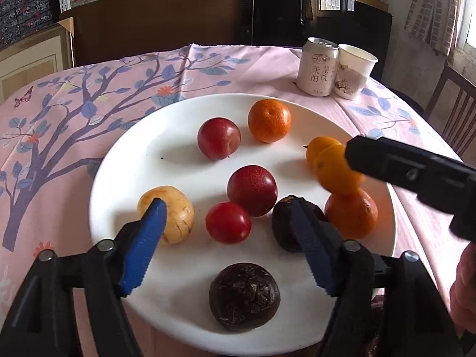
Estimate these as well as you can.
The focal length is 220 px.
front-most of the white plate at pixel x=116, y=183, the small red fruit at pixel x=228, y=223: The small red fruit.
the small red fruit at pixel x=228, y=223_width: 3.1 centimeters.
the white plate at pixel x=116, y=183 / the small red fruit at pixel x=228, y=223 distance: 10.0 centimeters.
